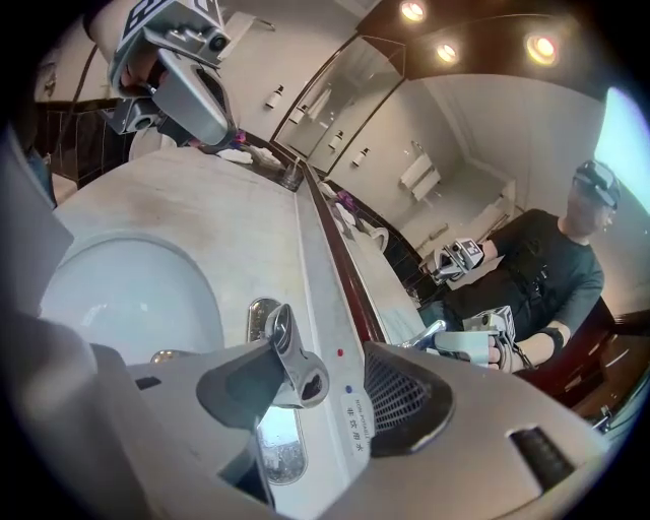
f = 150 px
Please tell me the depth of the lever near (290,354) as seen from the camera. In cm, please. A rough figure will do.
10
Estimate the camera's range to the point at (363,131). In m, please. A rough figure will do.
0.97
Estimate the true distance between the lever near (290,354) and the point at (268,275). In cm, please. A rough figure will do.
22
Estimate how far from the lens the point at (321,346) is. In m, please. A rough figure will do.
0.24
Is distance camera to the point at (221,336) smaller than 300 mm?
yep
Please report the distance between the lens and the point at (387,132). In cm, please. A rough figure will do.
98
